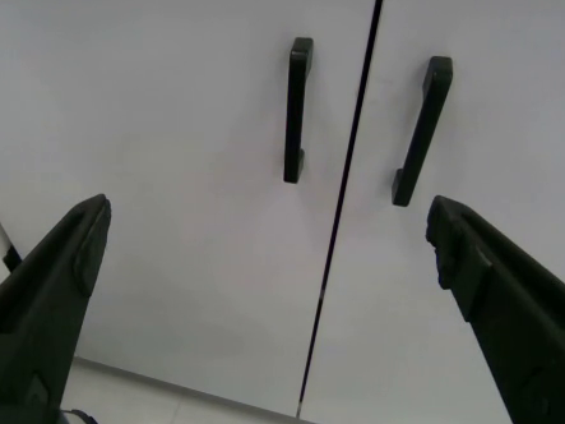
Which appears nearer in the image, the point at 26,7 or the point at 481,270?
the point at 481,270

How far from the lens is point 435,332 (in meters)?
0.438

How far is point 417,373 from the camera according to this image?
0.496 meters

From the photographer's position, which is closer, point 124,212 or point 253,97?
point 253,97

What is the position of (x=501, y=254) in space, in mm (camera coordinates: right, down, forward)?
(52, 10, 104)

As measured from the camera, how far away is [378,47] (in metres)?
0.259

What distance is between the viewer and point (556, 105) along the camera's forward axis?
0.868ft

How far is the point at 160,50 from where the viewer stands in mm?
285

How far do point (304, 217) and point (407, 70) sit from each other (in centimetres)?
14.8

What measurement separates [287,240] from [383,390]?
0.903ft

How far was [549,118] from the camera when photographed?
10.66 inches

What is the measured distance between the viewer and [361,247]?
0.378 m

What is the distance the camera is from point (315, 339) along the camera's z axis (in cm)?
49.4

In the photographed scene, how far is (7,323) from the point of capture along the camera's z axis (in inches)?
3.00

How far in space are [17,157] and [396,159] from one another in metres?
0.354

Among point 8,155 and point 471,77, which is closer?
point 471,77

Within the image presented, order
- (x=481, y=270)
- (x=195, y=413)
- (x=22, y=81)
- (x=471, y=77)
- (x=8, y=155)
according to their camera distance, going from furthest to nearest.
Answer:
(x=195, y=413)
(x=8, y=155)
(x=22, y=81)
(x=471, y=77)
(x=481, y=270)

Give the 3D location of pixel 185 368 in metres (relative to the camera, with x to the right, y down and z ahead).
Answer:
(-0.152, 0.243, 0.638)

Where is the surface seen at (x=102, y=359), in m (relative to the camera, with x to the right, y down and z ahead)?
(-0.316, 0.259, 0.705)

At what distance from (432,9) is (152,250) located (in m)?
0.343

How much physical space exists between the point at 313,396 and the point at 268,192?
37.4 cm

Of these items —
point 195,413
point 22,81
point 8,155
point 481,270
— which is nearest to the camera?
point 481,270

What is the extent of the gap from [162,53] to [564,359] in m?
0.283
